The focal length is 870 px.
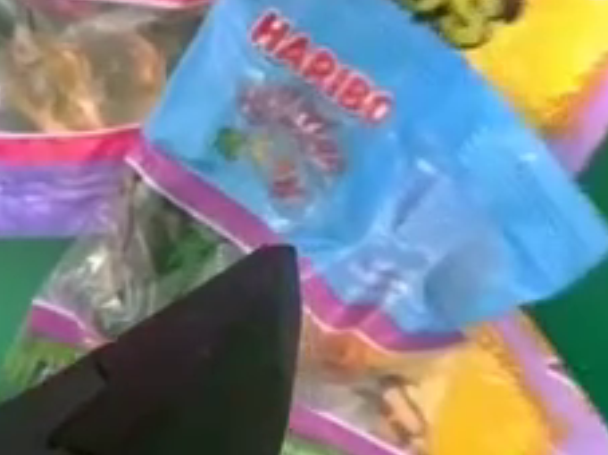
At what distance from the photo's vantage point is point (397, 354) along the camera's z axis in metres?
0.14

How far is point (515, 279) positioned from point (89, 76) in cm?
7.4

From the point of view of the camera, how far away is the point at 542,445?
15.3cm

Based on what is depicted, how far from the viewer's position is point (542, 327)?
0.497ft

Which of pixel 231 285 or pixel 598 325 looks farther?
pixel 598 325

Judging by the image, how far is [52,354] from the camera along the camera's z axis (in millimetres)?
154

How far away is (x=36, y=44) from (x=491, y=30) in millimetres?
72

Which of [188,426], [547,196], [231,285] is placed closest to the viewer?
[188,426]

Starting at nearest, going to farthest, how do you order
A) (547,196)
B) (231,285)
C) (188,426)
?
(188,426) → (231,285) → (547,196)

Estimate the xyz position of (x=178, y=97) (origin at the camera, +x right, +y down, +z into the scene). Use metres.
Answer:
(-0.019, -0.020, 0.136)

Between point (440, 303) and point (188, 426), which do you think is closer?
point (188, 426)

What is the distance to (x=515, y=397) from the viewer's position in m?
0.15

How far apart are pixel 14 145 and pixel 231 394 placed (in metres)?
0.09

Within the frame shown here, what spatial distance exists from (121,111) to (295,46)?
0.107ft

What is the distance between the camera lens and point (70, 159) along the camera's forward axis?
14.8cm

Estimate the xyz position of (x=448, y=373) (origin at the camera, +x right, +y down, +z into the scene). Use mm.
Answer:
(25, 25, 152)

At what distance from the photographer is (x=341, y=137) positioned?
0.13m

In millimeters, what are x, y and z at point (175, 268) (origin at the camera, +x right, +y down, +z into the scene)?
(-20, 6, 145)

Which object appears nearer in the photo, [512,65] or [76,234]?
[512,65]

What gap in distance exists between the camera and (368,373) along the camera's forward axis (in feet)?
0.47

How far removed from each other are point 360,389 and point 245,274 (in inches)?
2.18

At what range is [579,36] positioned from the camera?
12.8cm

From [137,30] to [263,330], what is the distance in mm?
69
